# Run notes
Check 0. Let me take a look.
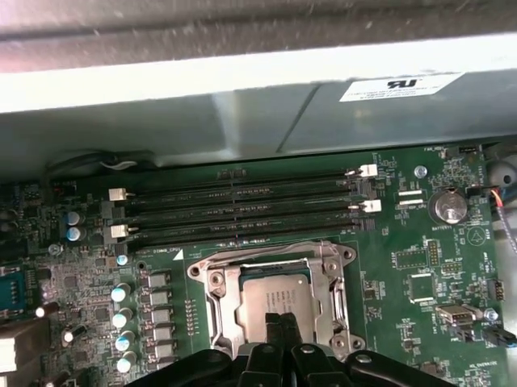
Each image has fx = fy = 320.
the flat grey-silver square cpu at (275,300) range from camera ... 0.19 m
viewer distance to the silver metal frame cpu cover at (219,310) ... 0.19 m
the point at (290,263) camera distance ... 0.19 m
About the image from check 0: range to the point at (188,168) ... 0.20 m
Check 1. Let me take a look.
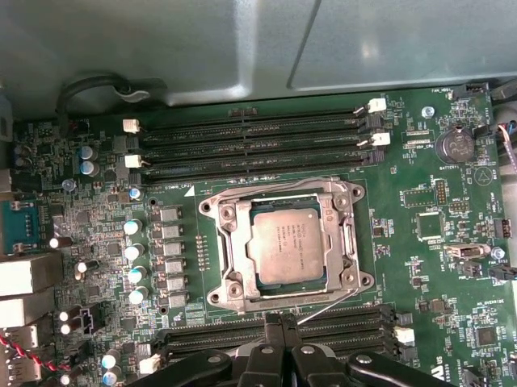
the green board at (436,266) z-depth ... 0.20 m
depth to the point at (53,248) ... 0.19 m
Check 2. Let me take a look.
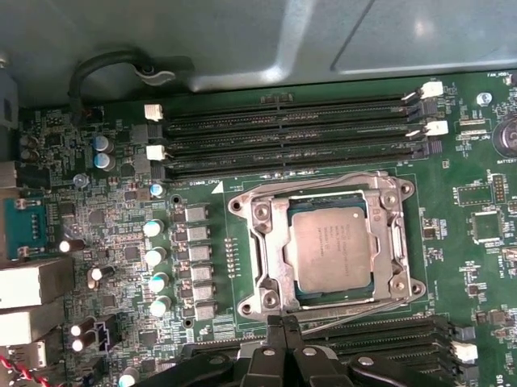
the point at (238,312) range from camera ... 0.17 m
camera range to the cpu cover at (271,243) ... 0.17 m
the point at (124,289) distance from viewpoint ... 0.17 m
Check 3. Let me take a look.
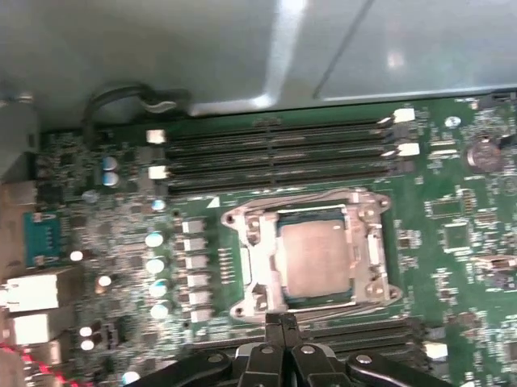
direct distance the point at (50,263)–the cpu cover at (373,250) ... 0.19 m
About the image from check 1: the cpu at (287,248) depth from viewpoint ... 0.19 m
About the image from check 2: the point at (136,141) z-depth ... 0.17 m
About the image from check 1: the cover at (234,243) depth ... 0.19 m
